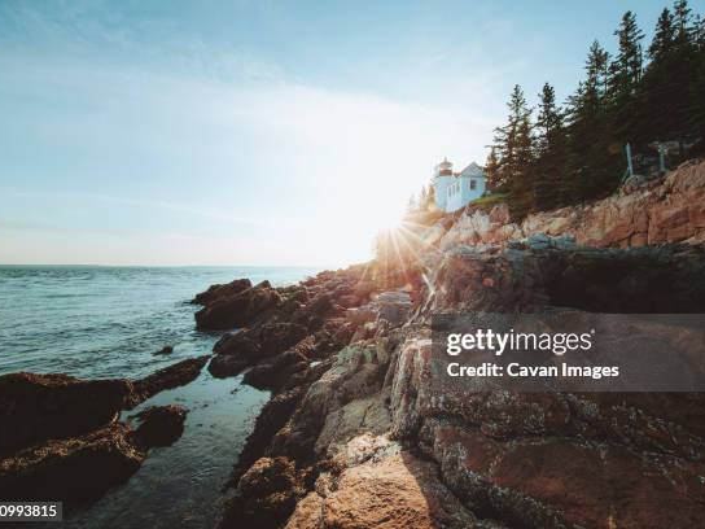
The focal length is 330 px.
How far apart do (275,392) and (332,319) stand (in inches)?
353

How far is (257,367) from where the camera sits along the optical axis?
588 inches

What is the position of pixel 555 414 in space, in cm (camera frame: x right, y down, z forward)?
(303, 223, 480)

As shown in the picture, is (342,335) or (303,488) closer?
(303,488)

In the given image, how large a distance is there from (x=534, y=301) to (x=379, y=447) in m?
4.59

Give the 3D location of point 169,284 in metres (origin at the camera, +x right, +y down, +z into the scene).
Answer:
(-42.62, 4.74, 77.49)

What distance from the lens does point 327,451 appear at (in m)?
6.70

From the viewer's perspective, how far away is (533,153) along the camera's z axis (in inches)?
1442

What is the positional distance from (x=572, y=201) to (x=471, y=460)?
28.2 m

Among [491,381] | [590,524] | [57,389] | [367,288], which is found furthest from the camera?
[367,288]

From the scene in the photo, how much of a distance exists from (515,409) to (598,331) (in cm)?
213

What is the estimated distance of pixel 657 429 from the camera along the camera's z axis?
13.6ft

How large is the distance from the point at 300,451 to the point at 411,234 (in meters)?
51.3

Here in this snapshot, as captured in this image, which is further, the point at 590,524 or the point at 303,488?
the point at 303,488

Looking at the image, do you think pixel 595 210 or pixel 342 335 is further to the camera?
pixel 595 210

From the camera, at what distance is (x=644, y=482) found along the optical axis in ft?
12.4

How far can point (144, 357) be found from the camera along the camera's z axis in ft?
62.8

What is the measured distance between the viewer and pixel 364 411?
7641 mm

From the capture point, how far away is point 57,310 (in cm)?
3492

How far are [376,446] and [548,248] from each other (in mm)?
6896

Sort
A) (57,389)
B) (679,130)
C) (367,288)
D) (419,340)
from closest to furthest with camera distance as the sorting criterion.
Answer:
(419,340), (57,389), (679,130), (367,288)

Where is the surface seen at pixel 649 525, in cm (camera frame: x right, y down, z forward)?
(320, 281, 344)

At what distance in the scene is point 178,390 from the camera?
45.4 ft
